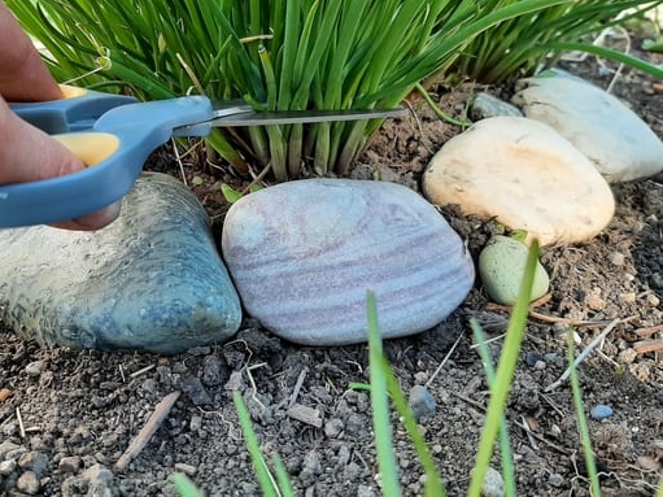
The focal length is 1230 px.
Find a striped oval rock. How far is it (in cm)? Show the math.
Pixel: (344, 260)
Edge pixels: (222, 247), (471, 270)
Apparent size = √((471 − 222)² + (270 − 247)²) = 250 px
Actual size ≈ 10.4 cm
Distance = focal length × actual size / apparent size = 1230 × 10.4 / 250 = 51.2 cm
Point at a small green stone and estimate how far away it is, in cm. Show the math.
Pixel: (509, 270)
Edge pixels: (485, 245), (536, 297)
Apparent size = √((536 − 485)² + (297 − 245)²) = 73 px
Actual size ≈ 3.1 cm
Distance = focal length × actual size / apparent size = 1230 × 3.1 / 73 = 52.2 cm
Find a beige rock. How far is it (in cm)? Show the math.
Pixel: (522, 181)
Edge pixels: (436, 155), (613, 209)
Apparent size = √((613 − 436)² + (209 − 155)²) = 185 px
Actual size ≈ 8.6 cm
Distance = focal length × actual size / apparent size = 1230 × 8.6 / 185 = 57.2 cm
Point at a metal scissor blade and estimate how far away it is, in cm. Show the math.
Pixel: (296, 117)
Edge pixels: (208, 122), (408, 112)
Apparent size = √((408 − 208)² + (122 − 112)²) = 200 px
Actual size ≈ 8.0 cm
Distance = focal length × actual size / apparent size = 1230 × 8.0 / 200 = 49.2 cm
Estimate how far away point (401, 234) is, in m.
0.522
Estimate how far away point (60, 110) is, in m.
0.455
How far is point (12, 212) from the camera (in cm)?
38.8
